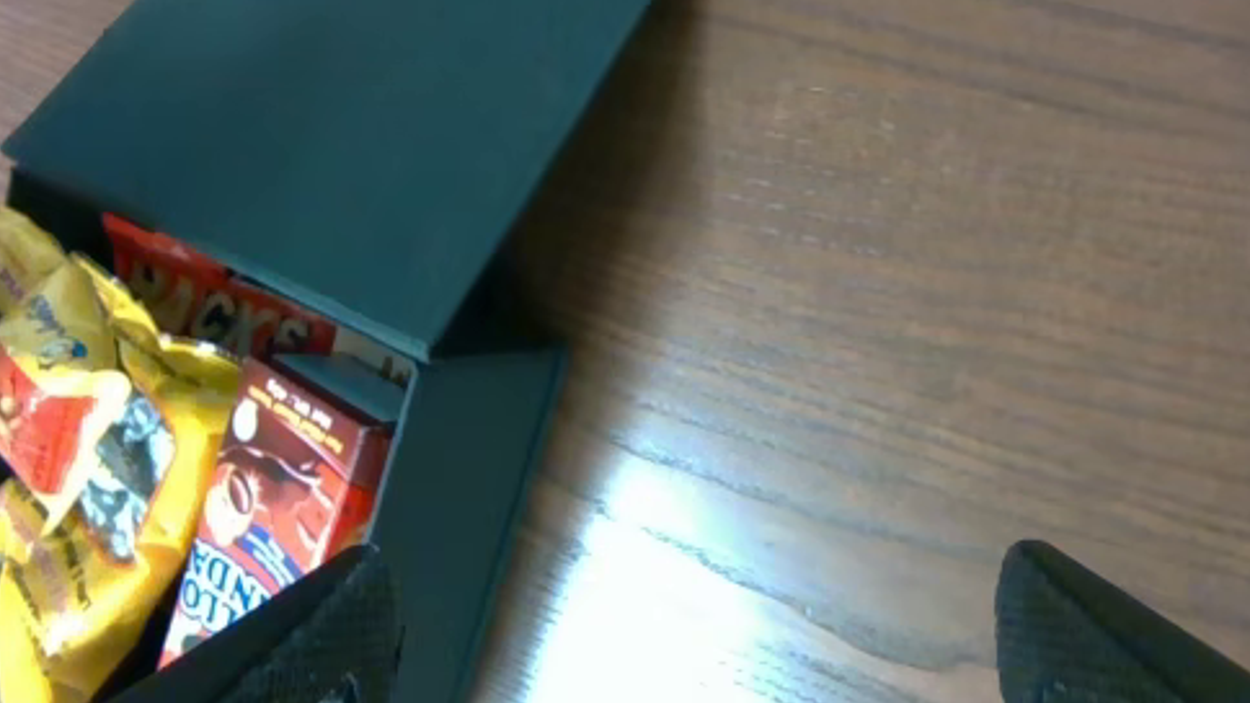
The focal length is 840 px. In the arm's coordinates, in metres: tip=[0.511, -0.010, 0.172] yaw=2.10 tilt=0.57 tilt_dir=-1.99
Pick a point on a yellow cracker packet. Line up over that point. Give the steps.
Yellow cracker packet: at (86, 564)
Where the gripper would land: (887, 427)
Gap right in the image ≈ -0.282 m
Gap up in the image ≈ -0.059 m
Image right, in the arm's axes = (cos(yaw), sin(yaw)) = (cos(2.10), sin(2.10)) = (-0.505, 0.863)
Image up, in the arm's axes = (-sin(yaw), cos(yaw)) = (-0.863, -0.505)
Move = gap right × image right + gap up × image up = -0.282 × (-0.505, 0.863) + (-0.059) × (-0.863, -0.505) = (0.193, -0.214) m
Goal = tip + move = (0.511, -0.010) + (0.193, -0.214) = (0.704, -0.224) m
Length of the move = √(0.193² + (-0.214)²) = 0.288 m
Lined up before the move (within 0.02 m)? 0.288 ≥ 0.02, so no
